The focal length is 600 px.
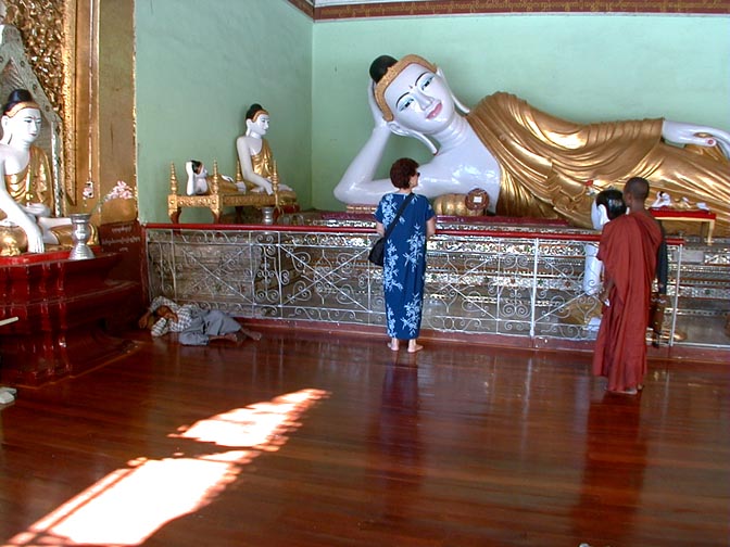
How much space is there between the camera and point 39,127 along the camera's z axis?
3.06m

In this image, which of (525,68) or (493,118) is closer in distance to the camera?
(493,118)

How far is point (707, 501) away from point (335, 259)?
3221 millimetres

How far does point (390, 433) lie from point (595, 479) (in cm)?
73

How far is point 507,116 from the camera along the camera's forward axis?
16.6 ft

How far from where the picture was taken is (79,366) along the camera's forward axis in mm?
2934

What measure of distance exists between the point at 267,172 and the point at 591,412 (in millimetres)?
3289

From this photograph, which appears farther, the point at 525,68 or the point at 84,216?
the point at 525,68

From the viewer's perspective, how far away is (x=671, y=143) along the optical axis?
5340mm

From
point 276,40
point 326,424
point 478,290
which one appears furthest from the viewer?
point 276,40

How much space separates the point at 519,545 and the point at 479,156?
3897 mm

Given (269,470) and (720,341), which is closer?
(269,470)

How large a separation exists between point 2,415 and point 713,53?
6.40m

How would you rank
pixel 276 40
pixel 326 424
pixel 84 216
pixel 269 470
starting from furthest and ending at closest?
pixel 276 40, pixel 84 216, pixel 326 424, pixel 269 470

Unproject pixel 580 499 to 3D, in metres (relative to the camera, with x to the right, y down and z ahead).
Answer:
(0.64, 0.68, 1.79)

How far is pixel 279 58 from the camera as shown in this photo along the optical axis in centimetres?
575

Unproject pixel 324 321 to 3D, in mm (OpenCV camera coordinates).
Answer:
(-255, 302, 3736)

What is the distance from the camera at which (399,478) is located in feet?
6.25

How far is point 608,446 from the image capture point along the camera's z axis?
216 cm

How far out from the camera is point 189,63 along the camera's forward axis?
169 inches

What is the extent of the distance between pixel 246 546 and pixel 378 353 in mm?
1809

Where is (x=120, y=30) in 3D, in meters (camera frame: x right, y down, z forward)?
(-1.49, -1.48, 3.63)

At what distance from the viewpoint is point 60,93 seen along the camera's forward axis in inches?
135
